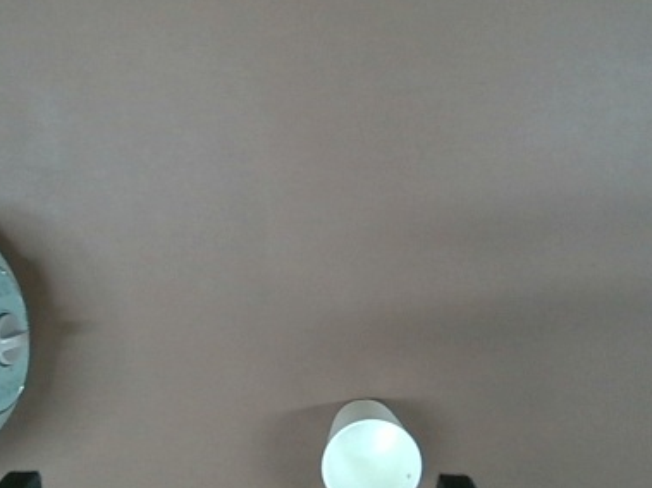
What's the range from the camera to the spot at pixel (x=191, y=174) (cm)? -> 57.4cm
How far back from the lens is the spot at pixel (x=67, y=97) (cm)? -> 56.4cm
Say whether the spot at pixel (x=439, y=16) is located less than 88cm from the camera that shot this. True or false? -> True
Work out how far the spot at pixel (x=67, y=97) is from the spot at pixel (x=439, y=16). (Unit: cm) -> 32.5cm
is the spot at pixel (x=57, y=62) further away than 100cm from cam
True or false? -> False
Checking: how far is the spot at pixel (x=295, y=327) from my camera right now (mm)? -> 589mm
